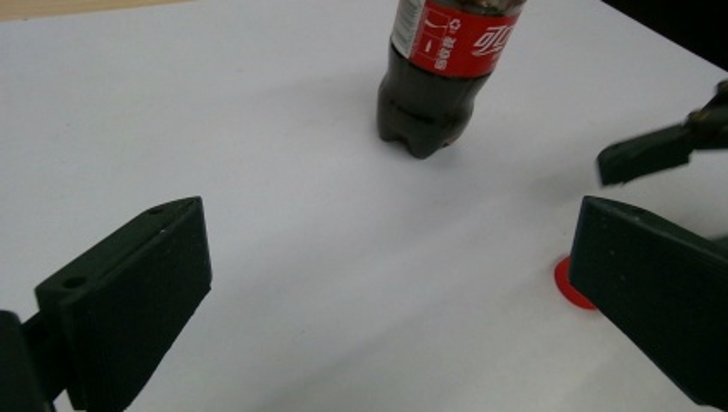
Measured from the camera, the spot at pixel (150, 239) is 7.1 cm away.
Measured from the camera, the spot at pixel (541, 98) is 31.6 cm away.
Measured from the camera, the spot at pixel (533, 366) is 17.8 cm away.
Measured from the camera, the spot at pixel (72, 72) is 24.6 cm away.
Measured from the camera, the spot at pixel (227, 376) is 15.4 cm away.
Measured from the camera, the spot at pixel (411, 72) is 20.3 cm away.
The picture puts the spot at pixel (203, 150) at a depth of 22.5 cm.
